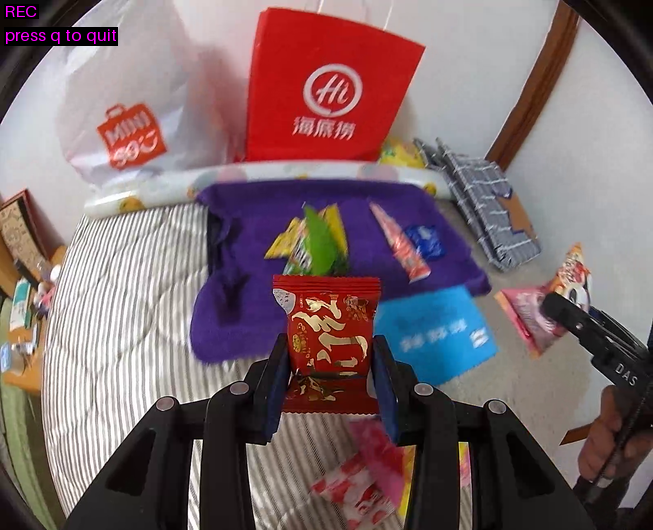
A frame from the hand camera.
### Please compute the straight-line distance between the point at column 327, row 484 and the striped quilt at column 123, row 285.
Estimated: 283 millimetres.

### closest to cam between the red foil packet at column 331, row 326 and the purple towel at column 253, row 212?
The red foil packet is nearer.

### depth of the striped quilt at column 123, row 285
Its depth is about 212 millimetres.

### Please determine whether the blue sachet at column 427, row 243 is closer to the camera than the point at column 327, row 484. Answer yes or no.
No.

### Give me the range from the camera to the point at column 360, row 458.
It's roughly 162 millimetres from the lens.

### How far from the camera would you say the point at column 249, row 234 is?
Looks like 289 millimetres.

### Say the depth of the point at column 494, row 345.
Approximately 212 millimetres.

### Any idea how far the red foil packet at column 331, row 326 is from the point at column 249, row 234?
It's about 219 millimetres.

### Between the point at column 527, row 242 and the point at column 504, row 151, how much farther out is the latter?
Estimated 111 millimetres.

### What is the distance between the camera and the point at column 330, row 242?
Somewhere near 217 millimetres.

